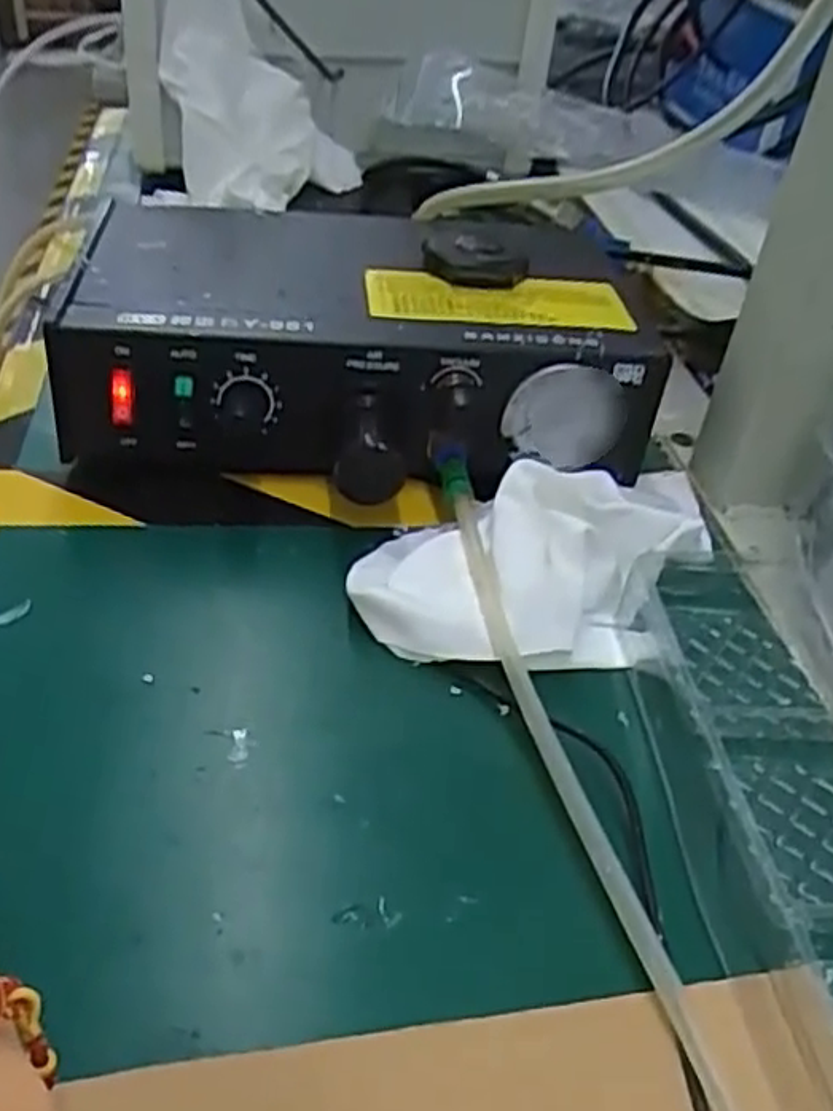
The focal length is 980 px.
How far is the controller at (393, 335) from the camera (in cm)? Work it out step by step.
Opposite edges: (42, 339), (669, 370)
Physical size ≈ 27.6 cm
Apparent size = √((669 − 42)² + (370 − 339)²) = 628 px
Depth = focal length × physical size / apparent size = 980 × 27.6 / 628 = 43.1 cm
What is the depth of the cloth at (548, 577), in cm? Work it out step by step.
Opposite edges: (399, 538), (709, 561)
Physical size ≈ 10.9 cm
Apparent size = √((709 − 399)² + (561 − 538)²) = 311 px
Depth = focal length × physical size / apparent size = 980 × 10.9 / 311 = 34.3 cm
